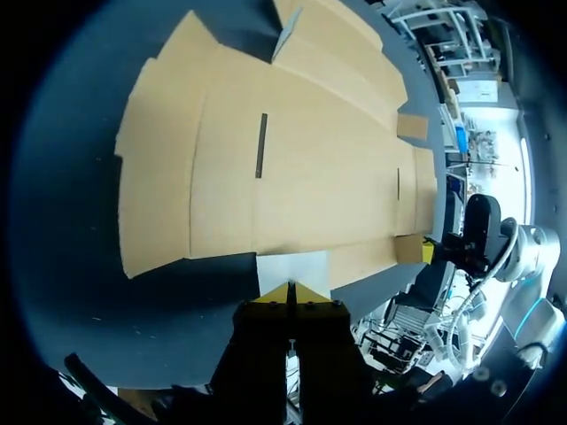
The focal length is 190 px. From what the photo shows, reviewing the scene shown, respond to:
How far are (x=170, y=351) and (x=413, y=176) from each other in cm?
35.6

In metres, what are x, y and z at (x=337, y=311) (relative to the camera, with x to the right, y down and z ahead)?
(0.020, 0.040, 0.072)

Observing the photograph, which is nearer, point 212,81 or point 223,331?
point 212,81

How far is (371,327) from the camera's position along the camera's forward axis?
57.01 inches

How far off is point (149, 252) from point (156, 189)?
3.4 centimetres

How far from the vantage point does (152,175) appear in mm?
76

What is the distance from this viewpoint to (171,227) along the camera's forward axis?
0.280 feet

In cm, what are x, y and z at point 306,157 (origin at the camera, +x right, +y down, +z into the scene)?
(1.1, -4.5, 13.1)

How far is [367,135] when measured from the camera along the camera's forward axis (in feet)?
0.564

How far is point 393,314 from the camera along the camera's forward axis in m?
1.425

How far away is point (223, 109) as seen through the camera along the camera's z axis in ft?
0.302

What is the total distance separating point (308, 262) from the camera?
12.4cm

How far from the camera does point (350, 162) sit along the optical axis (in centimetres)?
15.9

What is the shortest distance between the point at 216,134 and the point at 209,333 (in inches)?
5.03

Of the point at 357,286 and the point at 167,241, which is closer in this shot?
the point at 167,241

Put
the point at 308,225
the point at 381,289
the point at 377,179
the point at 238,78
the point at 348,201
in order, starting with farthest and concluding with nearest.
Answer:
the point at 381,289 > the point at 377,179 > the point at 348,201 > the point at 308,225 > the point at 238,78

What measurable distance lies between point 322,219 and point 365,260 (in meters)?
0.083

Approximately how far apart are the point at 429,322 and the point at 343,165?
1.919m

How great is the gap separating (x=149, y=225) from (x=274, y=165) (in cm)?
8.4

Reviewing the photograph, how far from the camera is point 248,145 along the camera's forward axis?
105mm

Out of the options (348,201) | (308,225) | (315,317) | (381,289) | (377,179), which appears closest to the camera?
(315,317)

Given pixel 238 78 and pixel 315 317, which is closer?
pixel 315 317

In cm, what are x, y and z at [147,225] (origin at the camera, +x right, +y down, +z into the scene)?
(-7.6, 0.3, 7.7)
